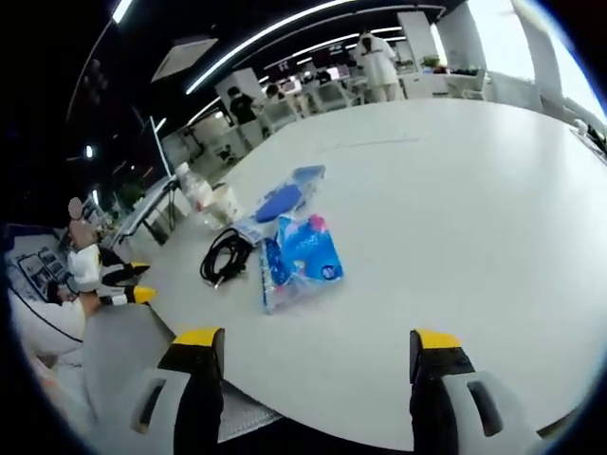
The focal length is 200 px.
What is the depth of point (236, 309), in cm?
25.7
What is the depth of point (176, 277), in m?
0.38
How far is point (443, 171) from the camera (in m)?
0.30
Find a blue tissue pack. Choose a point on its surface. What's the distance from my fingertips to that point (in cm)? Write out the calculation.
Where the fingertips would meet: pixel (330, 317), depth ~ 12.8 cm
Blue tissue pack: pixel (300, 261), depth ~ 26.0 cm
Ahead = object depth - fingertip depth = 26.0 - 12.8 = 13.2 cm
Right of the fingertips ~ -2.9 cm
Down from the fingertips ~ -2.3 cm
Straight-line distance = sqrt(ahead**2 + right**2 + down**2) = sqrt(13.2**2 + (-2.9)**2 + (-2.3)**2) = 13.7 cm
